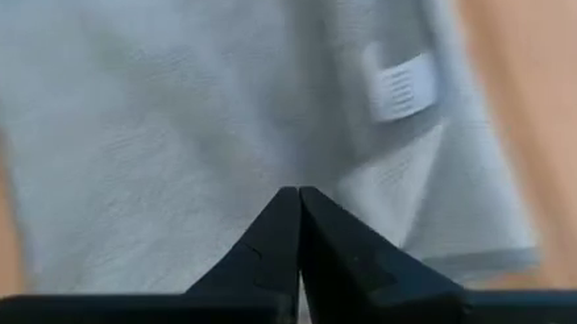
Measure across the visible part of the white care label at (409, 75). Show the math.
Physical size: about 2.7 cm
Endpoints: (368, 84), (435, 71)
Size in pixels = sqrt((435 - 368)^2 + (84 - 71)^2) = 68 px
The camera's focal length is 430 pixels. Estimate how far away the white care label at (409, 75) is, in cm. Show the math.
Distance = focal length * physical size / size in pixels = 430 * 2.7 / 68 = 17.1 cm
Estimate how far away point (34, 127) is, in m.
0.18
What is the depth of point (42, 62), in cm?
19.1
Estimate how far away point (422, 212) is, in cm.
16.0
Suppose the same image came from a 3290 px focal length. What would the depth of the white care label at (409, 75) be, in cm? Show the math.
Distance = focal length * physical size / size in pixels = 3290 * 2.7 / 68 = 130.6 cm
